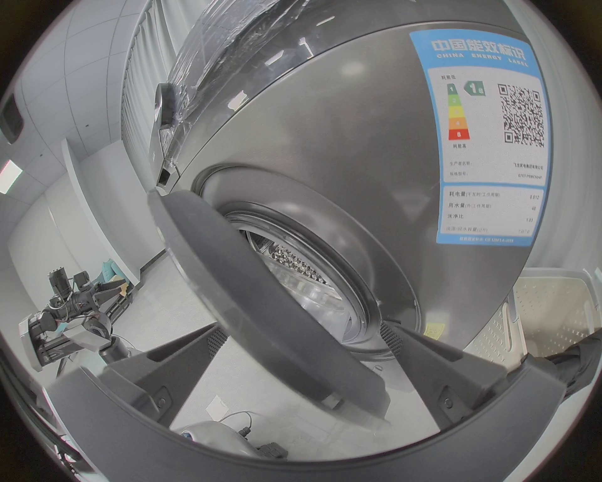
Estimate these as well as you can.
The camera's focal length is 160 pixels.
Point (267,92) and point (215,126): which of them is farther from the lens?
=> Point (215,126) is further away.
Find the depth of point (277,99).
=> Roughly 7.7 cm.
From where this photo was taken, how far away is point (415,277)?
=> About 10.2 cm from the camera.
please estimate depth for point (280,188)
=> Around 12.7 cm.
